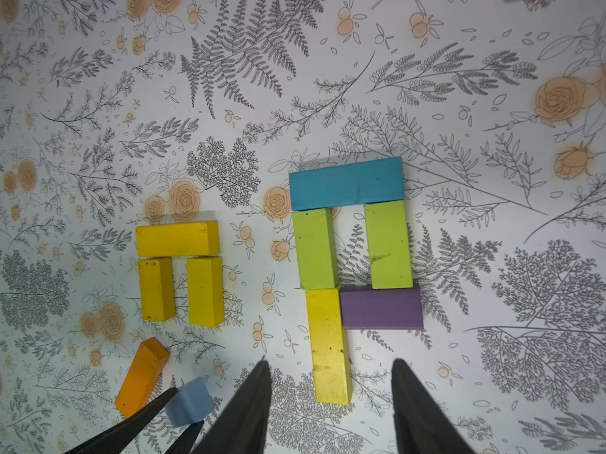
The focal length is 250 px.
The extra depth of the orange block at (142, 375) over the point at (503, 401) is 11.8 cm.
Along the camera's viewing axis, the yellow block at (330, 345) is 20.3 cm out.
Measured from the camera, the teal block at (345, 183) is 19.2 cm away.
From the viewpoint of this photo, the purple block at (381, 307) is 18.6 cm away.
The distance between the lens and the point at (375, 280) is 18.6 cm.
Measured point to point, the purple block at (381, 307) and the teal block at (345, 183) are 9.1 cm apart.
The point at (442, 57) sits 17.5 cm from the camera.
